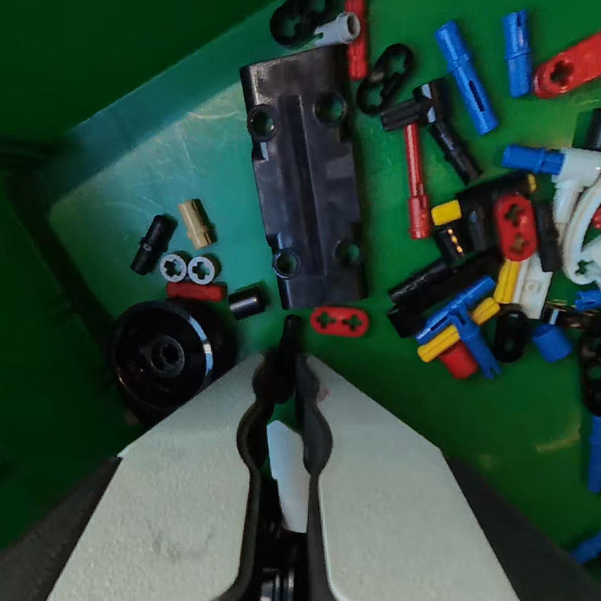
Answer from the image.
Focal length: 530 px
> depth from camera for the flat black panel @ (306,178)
13.5 centimeters
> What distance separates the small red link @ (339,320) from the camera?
14.5 centimeters
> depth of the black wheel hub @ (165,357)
14.4 centimeters
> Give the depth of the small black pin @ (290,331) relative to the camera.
14.8 centimeters
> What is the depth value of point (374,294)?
14.7 centimeters
